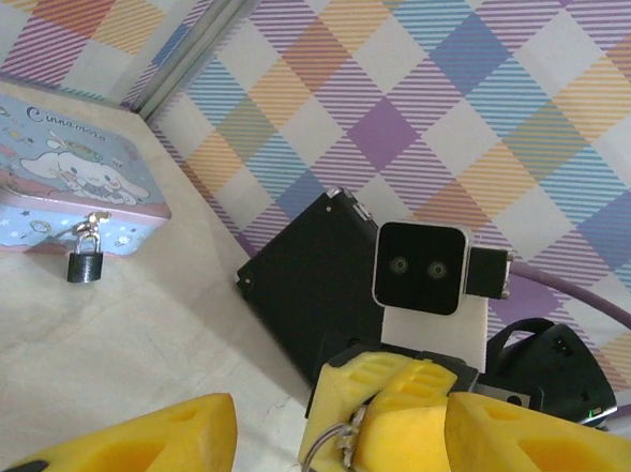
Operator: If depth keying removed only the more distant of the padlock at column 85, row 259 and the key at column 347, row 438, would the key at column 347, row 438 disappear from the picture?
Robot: no
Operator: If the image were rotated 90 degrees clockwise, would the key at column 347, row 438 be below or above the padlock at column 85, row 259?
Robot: below
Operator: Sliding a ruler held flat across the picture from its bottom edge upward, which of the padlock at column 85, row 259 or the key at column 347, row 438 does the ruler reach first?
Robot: the key
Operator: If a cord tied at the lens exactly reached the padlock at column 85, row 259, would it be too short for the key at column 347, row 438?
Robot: no
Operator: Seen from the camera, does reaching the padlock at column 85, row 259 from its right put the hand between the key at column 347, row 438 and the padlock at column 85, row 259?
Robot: yes
